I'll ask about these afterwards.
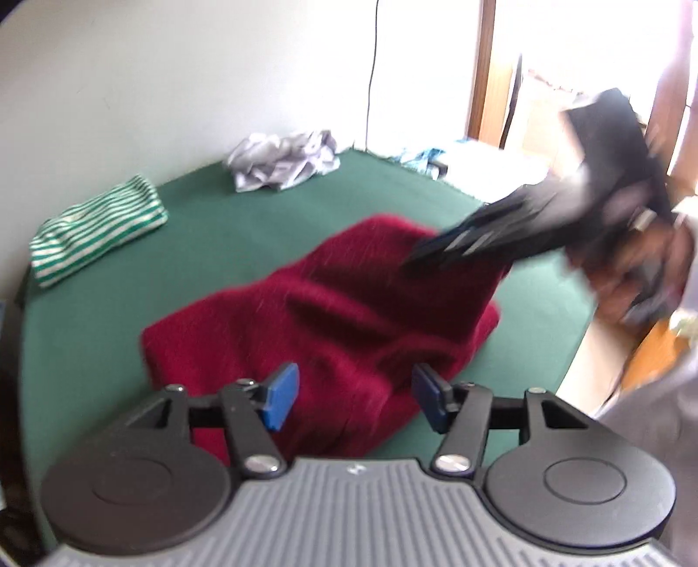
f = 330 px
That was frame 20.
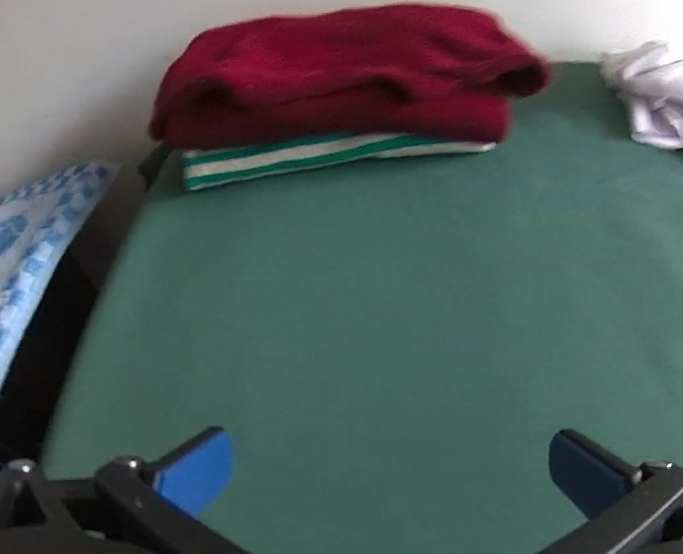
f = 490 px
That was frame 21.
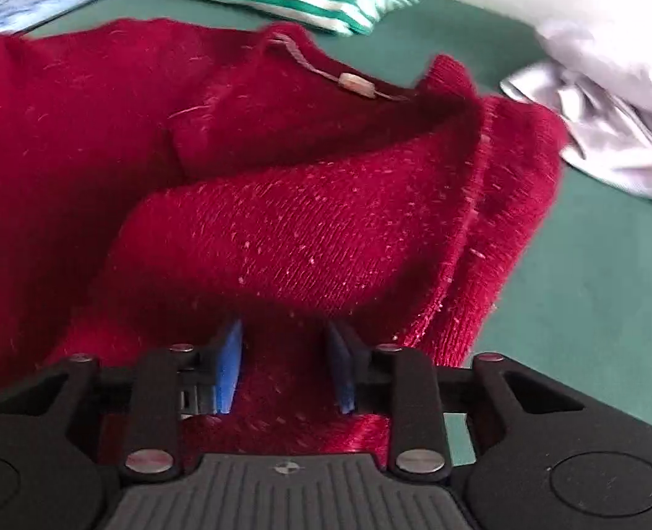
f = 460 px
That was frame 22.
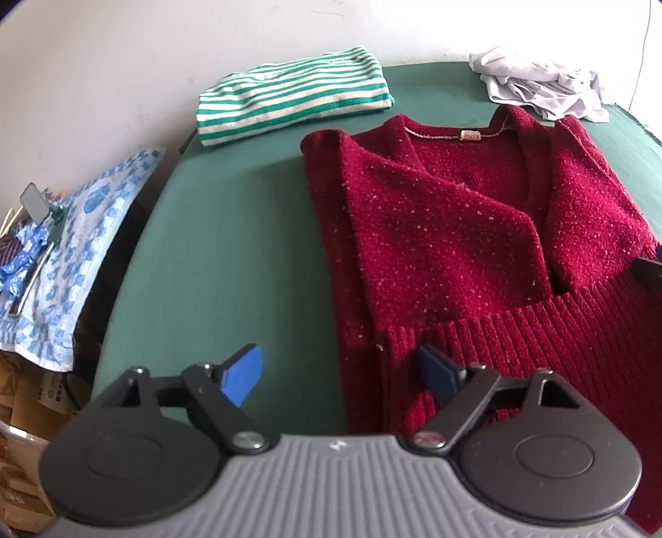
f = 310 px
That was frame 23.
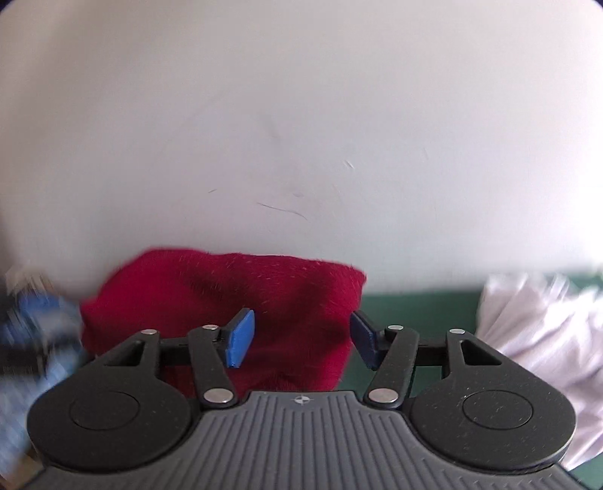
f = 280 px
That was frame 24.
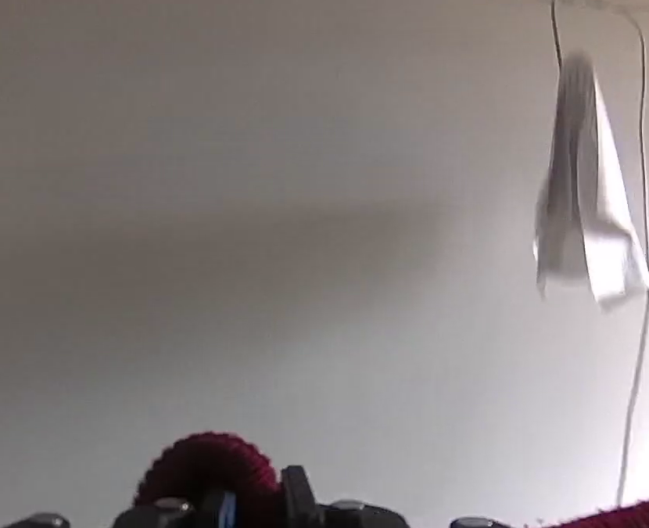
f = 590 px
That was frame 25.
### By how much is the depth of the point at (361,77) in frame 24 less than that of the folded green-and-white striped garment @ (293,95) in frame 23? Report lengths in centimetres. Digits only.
10.1

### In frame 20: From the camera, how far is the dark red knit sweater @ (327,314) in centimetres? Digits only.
25.6

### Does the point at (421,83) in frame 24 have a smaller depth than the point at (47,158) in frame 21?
Yes

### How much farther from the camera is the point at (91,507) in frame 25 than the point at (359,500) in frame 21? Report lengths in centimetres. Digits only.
48.1

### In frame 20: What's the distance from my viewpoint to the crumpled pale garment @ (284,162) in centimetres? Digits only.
58.6

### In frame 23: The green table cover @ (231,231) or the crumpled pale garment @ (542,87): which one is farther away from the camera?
crumpled pale garment

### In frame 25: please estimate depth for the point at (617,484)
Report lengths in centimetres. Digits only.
96.8

